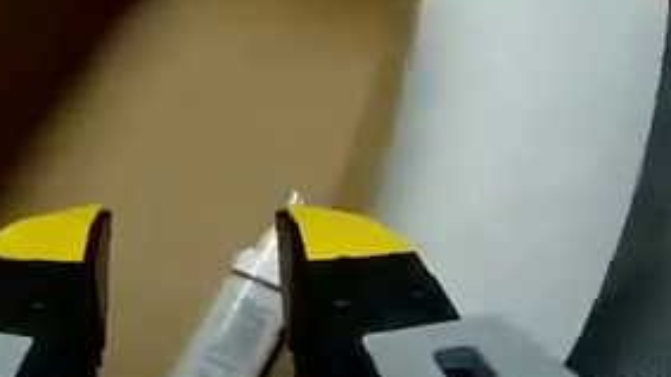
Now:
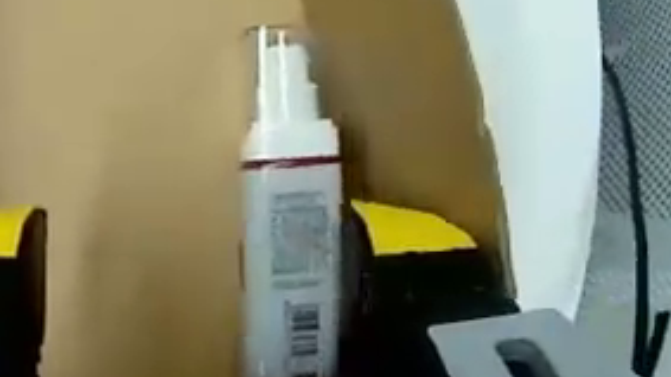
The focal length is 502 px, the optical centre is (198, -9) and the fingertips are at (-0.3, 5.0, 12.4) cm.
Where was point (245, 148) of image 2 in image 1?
[237, 261]
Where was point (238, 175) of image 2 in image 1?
[227, 277]
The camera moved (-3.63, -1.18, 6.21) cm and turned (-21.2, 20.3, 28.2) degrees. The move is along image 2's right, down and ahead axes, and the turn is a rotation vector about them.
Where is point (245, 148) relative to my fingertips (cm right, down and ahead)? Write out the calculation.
Same point in image 1: (237, 261)
Lens distortion: too large to triangulate
Depth by eye ≈ 13.8 cm
Right of the camera ≈ 1.4 cm
Down from the camera ≈ 4.5 cm
From the fingertips = (right, down, depth) - fingertips = (1.4, 4.5, 13.8) - (-0.3, 5.0, 12.4) = (1.7, -0.5, 1.4) cm
Between the fingers? maybe
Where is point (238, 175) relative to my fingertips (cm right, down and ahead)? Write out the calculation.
Same point in image 1: (227, 277)
Lens distortion: too large to triangulate
Depth by eye ≈ 15.6 cm
Right of the camera ≈ 1.3 cm
Down from the camera ≈ 6.0 cm
From the fingertips = (right, down, depth) - fingertips = (1.3, 6.0, 15.6) - (-0.3, 5.0, 12.4) = (1.6, 1.0, 3.2) cm
Between the fingers? no
